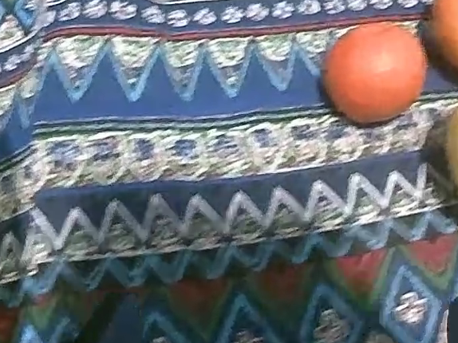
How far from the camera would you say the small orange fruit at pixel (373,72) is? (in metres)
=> I'd estimate 0.204 metres.
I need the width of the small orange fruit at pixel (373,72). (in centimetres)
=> Probably around 4.8 centimetres.
